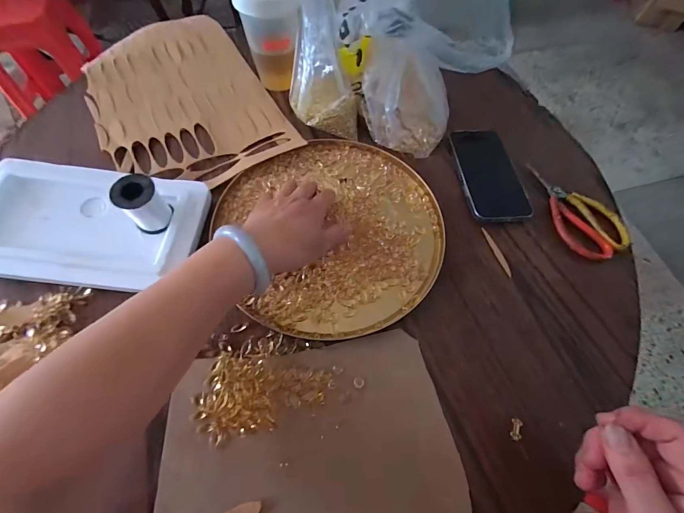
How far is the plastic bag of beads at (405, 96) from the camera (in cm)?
43.0
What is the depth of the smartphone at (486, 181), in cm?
43.6
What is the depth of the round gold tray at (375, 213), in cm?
39.6
